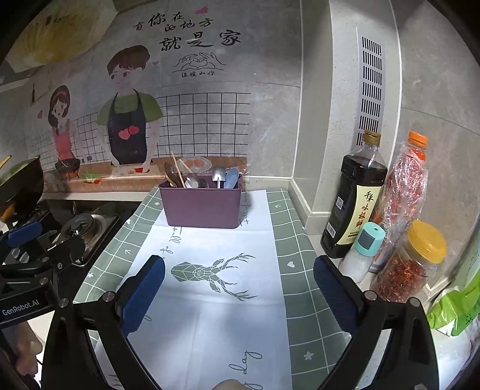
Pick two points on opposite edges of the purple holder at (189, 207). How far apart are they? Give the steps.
Actual size: about 18.0 cm
Edge pixels: (162, 200), (240, 201)
Size in pixels = sqrt((240 - 162)^2 + (201 - 200)^2) = 78 px
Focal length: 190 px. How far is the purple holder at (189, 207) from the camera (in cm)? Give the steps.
Distance = focal length * actual size / size in pixels = 190 * 18.0 / 78 = 43.8 cm
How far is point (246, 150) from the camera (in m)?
0.536
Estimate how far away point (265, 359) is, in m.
0.187
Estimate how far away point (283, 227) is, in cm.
43.2
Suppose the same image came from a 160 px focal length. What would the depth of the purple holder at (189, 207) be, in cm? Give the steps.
Distance = focal length * actual size / size in pixels = 160 * 18.0 / 78 = 36.9 cm
